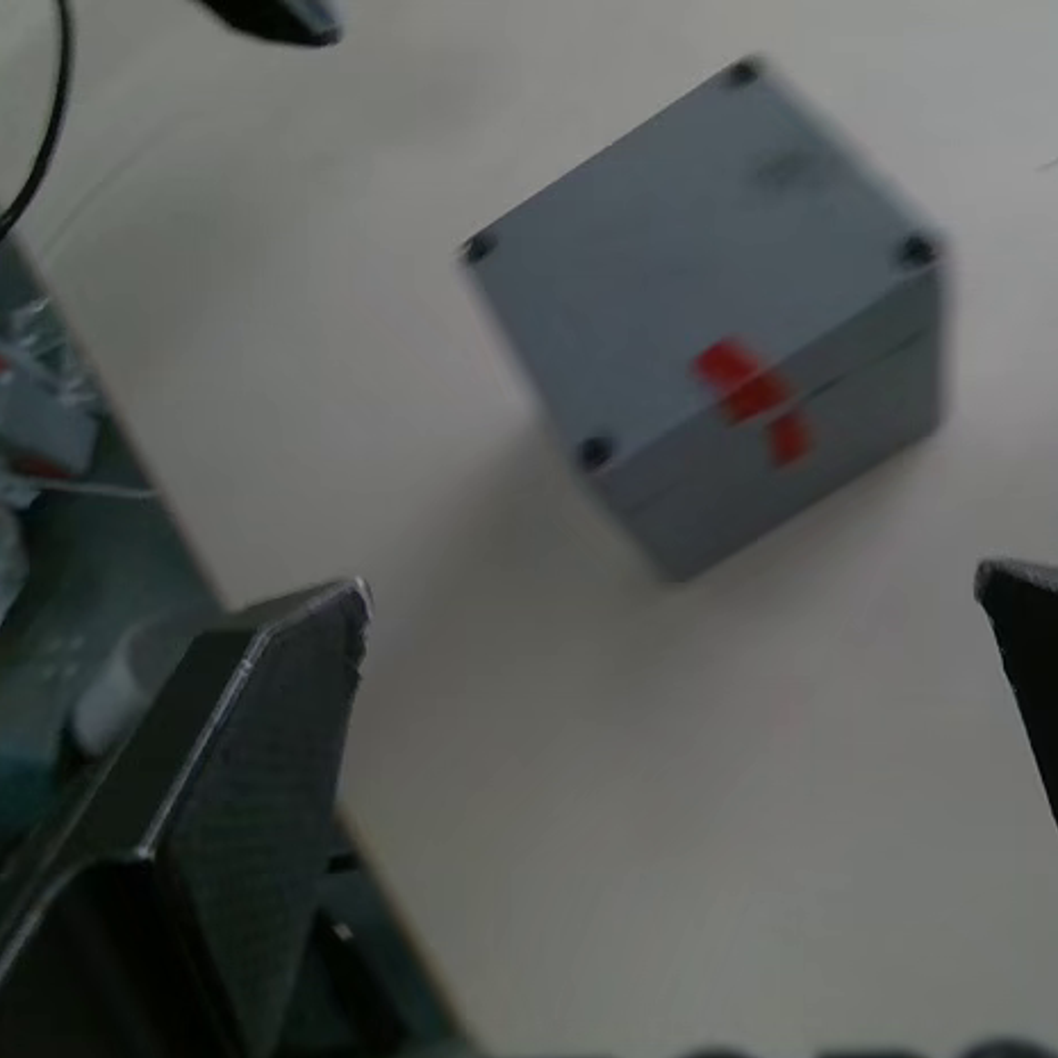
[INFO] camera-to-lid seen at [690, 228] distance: 17 cm
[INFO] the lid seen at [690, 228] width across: 7 cm
